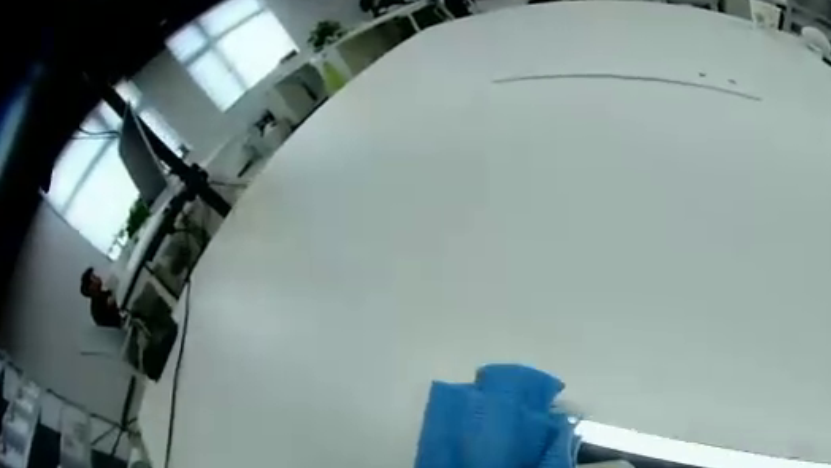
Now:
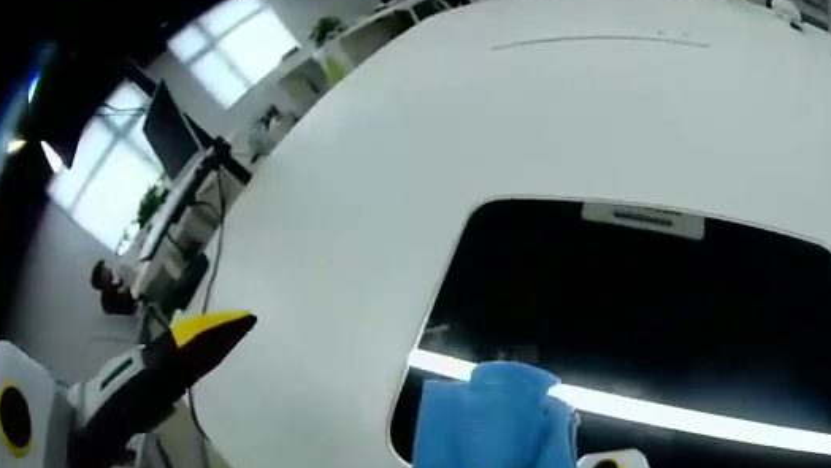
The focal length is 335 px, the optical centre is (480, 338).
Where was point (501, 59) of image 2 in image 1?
[507, 100]
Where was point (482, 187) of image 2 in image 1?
[478, 358]
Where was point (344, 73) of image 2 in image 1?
[342, 82]
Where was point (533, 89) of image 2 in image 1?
[551, 162]
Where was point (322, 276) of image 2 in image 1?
[284, 433]
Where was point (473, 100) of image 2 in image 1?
[469, 171]
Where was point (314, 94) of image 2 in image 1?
[311, 101]
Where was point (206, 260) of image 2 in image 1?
[174, 327]
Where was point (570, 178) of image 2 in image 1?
[603, 365]
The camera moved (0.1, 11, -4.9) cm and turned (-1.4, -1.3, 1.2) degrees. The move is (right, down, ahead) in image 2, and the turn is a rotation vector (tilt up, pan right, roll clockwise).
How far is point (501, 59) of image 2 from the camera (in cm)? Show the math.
Same point in image 1: (507, 100)
Lens distortion: too large to triangulate
Depth by eye ≈ 31.5 cm
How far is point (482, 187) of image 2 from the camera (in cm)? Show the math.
Same point in image 1: (478, 358)
Lens distortion: too large to triangulate
Depth by eye ≈ 21.5 cm
